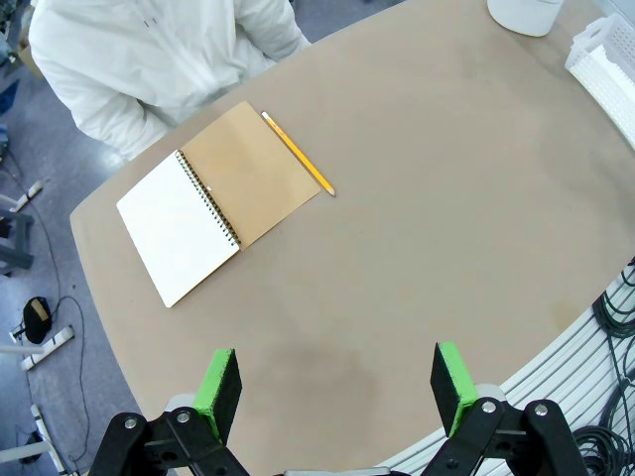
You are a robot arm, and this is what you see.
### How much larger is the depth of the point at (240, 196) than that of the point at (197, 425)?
16.5 in

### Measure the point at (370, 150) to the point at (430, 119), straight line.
4.1 in

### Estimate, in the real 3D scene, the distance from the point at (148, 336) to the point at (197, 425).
18.3 in

